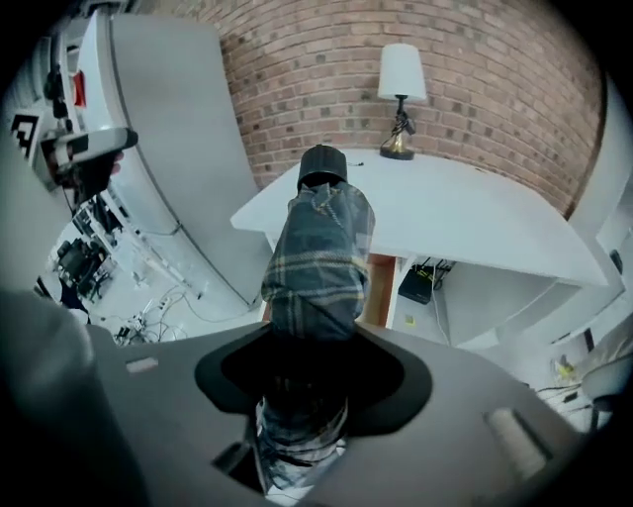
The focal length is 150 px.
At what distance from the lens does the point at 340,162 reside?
0.374 feet

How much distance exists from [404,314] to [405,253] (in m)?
0.815

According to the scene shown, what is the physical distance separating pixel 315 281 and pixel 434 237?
0.205m

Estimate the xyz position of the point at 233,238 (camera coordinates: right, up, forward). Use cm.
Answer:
(-41.5, 5.5, 70.5)

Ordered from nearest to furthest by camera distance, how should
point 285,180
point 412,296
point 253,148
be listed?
point 285,180, point 253,148, point 412,296

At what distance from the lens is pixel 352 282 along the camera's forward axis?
85 mm

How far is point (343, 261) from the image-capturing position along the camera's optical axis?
0.086 meters

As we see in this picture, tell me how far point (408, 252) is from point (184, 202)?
26.11 inches

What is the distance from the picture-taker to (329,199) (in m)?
0.097

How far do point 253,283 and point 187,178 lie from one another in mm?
684

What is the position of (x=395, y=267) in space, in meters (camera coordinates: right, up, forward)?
(0.175, -0.042, 0.310)

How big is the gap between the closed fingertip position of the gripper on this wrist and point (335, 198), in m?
0.090

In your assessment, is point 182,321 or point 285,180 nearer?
point 285,180

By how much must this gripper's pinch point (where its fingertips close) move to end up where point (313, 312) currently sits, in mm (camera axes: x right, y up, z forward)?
(5, 18, -26)

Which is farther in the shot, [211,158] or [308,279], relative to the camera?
[211,158]

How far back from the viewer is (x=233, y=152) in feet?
1.964

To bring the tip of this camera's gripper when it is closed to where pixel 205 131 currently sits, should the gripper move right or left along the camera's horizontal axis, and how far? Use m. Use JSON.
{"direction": "left", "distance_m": 0.430}

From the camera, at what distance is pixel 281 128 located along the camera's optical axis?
60.0cm

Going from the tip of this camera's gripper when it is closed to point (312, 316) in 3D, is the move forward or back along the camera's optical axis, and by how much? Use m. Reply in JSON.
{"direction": "back", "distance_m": 0.026}

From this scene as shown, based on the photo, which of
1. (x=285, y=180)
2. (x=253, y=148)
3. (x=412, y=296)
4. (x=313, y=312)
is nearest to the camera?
(x=313, y=312)

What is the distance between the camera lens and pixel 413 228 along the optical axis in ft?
0.669

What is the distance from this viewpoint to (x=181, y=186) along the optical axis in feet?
1.311

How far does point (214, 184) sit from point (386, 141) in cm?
75.2

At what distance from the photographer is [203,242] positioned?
0.533 m

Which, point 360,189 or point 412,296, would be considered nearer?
point 360,189

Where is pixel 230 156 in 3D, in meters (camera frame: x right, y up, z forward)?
(-0.400, 0.433, 0.588)

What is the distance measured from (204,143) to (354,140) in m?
0.623
